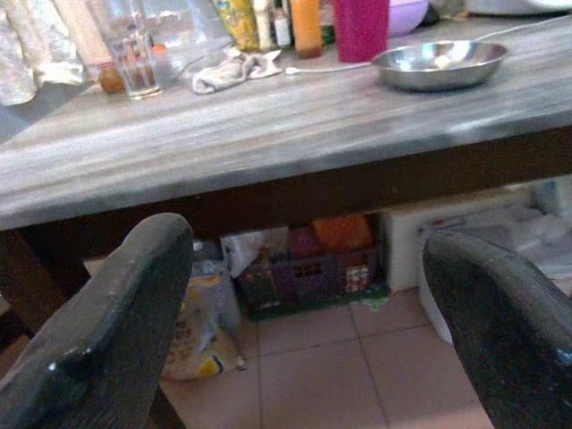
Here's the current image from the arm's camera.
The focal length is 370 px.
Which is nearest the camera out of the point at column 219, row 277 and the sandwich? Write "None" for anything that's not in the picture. None
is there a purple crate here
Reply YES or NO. YES
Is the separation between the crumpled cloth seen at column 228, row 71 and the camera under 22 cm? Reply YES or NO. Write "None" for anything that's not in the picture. NO
